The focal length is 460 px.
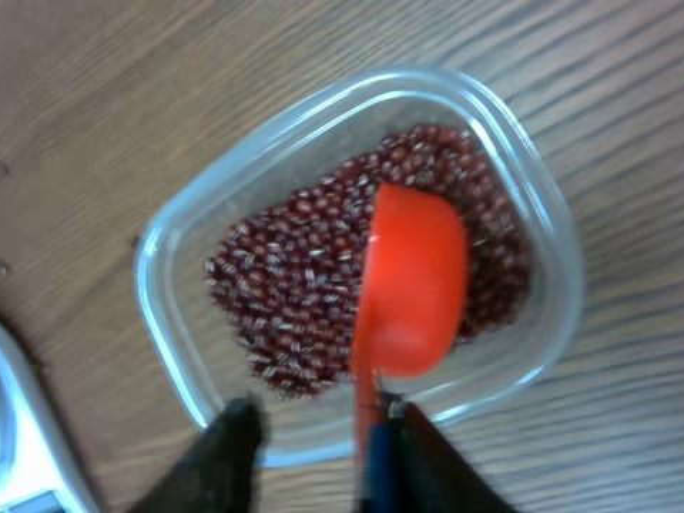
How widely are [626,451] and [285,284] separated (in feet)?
0.547

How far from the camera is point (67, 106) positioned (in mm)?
285

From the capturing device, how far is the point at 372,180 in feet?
0.622

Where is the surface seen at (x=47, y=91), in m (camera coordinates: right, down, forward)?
(-0.188, -0.105, 0.289)

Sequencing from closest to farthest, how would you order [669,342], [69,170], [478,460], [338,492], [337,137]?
[337,137]
[669,342]
[478,460]
[338,492]
[69,170]

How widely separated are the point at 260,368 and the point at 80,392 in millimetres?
183

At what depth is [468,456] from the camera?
229 millimetres

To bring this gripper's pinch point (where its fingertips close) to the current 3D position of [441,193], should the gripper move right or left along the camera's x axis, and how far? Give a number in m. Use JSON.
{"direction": "right", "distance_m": 0.040}

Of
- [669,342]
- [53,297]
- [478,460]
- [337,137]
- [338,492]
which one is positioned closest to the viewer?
[337,137]

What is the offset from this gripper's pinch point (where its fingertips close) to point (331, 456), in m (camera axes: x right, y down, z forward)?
(-0.004, 0.076, 0.160)

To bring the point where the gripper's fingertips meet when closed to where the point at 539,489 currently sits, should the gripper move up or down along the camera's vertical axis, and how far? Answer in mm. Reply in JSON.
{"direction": "down", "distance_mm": 76}

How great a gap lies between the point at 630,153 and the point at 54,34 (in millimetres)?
324

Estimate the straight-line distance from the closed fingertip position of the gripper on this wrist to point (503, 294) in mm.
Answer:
102

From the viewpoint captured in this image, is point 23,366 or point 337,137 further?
point 23,366

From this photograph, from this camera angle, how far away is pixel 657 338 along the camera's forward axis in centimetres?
19.3

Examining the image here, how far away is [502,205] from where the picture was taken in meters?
0.169

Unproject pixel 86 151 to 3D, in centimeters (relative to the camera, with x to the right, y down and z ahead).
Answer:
(-16.1, -6.6, 28.5)

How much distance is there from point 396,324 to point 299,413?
0.150 metres

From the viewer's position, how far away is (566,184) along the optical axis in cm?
19.6

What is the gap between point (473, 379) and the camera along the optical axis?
0.693 feet

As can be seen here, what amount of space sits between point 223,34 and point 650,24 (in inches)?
7.65

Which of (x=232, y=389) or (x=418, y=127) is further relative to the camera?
(x=232, y=389)

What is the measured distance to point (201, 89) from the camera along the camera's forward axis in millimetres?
250

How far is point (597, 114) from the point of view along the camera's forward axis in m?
0.189

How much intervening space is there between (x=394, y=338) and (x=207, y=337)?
0.565ft

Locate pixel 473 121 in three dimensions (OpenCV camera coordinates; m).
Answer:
(0.040, -0.041, 0.140)

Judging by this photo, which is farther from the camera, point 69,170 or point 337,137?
point 69,170
